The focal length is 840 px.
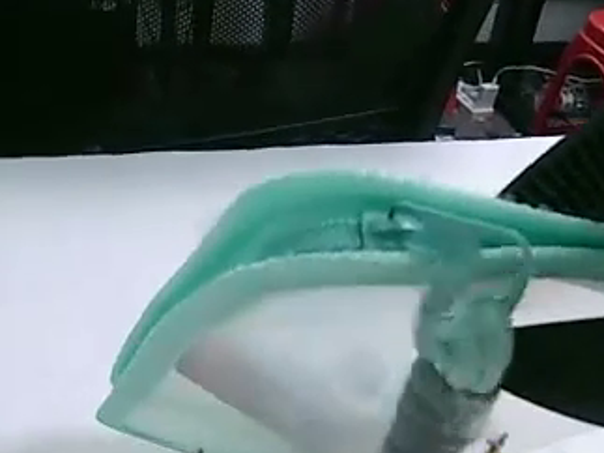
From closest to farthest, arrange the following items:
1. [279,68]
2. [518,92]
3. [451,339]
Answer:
[451,339]
[279,68]
[518,92]

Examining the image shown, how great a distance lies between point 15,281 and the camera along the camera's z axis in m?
0.429

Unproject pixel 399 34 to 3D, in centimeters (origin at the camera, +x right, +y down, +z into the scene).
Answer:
(7.8, -15.5, 70.8)

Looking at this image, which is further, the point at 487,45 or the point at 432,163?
the point at 487,45

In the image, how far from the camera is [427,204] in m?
0.169

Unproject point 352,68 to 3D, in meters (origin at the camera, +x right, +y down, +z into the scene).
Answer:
(0.042, -0.131, 0.724)

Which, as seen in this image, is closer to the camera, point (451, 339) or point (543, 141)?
point (451, 339)

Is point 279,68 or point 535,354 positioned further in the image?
point 279,68

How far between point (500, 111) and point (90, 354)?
6.581ft

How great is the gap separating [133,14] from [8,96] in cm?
13.0

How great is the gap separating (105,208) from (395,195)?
13.70 inches

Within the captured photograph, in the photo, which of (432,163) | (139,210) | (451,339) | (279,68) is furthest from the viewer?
(279,68)

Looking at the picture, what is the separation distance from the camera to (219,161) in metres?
0.549

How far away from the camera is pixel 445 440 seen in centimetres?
18.3

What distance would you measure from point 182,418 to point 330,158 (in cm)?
35.8

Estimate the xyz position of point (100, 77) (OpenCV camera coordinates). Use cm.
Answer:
(-15.9, -11.6, 66.8)

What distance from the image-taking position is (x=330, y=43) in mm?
695

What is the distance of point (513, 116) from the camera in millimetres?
2212

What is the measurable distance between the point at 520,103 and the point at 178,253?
75.03 inches

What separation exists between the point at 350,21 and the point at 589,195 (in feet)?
1.697

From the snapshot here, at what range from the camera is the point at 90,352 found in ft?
1.291

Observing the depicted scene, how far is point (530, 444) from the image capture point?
37.4cm

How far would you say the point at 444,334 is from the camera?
169 mm
